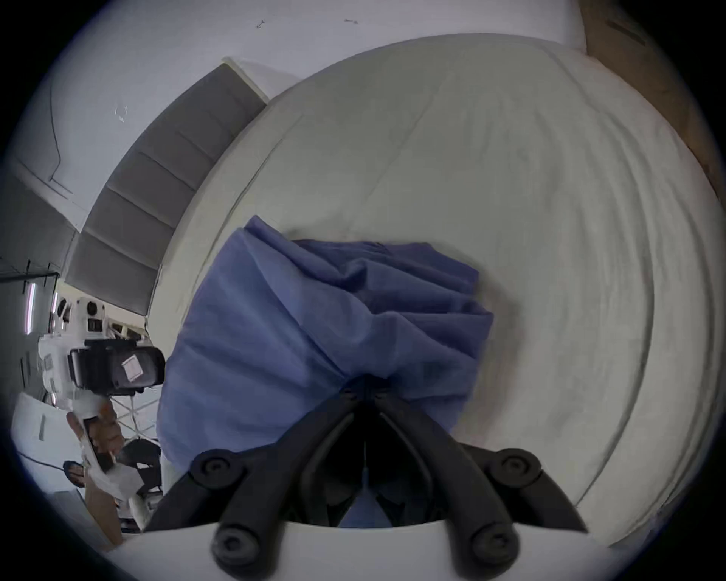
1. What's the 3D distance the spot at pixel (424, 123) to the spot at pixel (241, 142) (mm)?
659
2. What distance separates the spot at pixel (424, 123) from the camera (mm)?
171
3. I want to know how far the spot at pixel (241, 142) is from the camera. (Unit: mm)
520
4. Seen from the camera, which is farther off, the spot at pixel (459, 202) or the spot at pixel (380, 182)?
spot at pixel (380, 182)
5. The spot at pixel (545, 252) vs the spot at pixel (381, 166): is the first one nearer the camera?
yes
